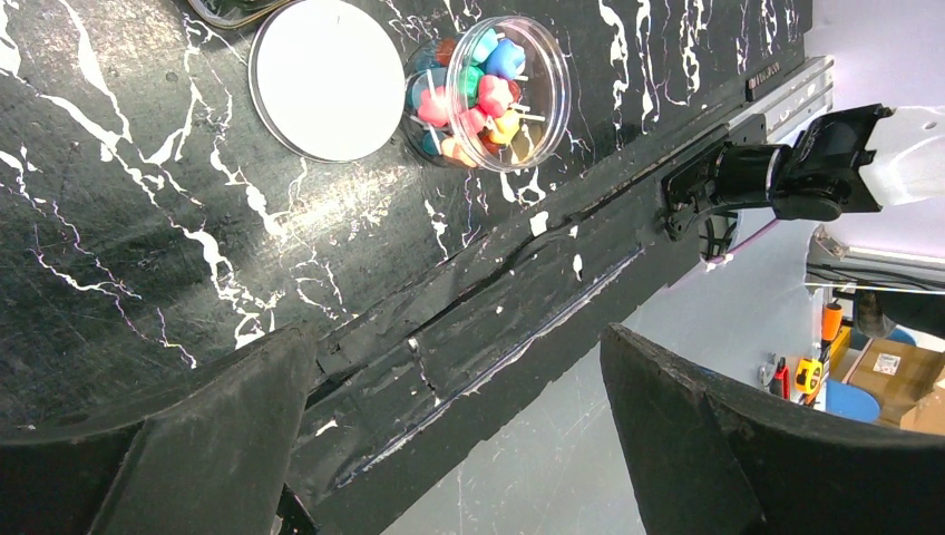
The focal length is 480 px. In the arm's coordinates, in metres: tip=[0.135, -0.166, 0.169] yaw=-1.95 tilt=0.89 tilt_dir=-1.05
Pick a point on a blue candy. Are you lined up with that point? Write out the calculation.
Blue candy: pixel (503, 64)
Going straight down, the gripper lands at: (292, 254)
Offset right in the picture ≈ 0.110 m
Offset up in the picture ≈ 0.105 m
Picture right, in the arm's axes = (cos(yaw), sin(yaw)) = (cos(-1.95), sin(-1.95)) = (-0.370, -0.929)
Picture up, in the arm's axes = (-sin(yaw), cos(yaw)) = (0.929, -0.370)
Move = offset right × picture right + offset up × picture up = 0.110 × (-0.370, -0.929) + 0.105 × (0.929, -0.370) = (0.057, -0.141) m
New position = tip + move = (0.135, -0.166) + (0.057, -0.141) = (0.192, -0.307) m
Distance to move = √(0.057² + (-0.141)²) = 0.152 m
Lined up (within 0.02 m)? 0.152 ≥ 0.02, so no
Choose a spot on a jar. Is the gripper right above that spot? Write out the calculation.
Jar: pixel (487, 123)
Going straight down, the gripper lands at: (292, 254)
Offset right in the picture ≈ 0.109 m
Offset up in the picture ≈ 0.074 m
Picture right, in the arm's axes = (cos(yaw), sin(yaw)) = (cos(-1.95), sin(-1.95)) = (-0.370, -0.929)
Picture up, in the arm's axes = (-sin(yaw), cos(yaw)) = (0.929, -0.370)
Move = offset right × picture right + offset up × picture up = 0.109 × (-0.370, -0.929) + 0.074 × (0.929, -0.370) = (0.028, -0.129) m
New position = tip + move = (0.135, -0.166) + (0.028, -0.129) = (0.163, -0.295) m
Distance to move = √(0.028² + (-0.129)²) = 0.132 m
Lined up (within 0.02 m)? 0.132 ≥ 0.02, so no
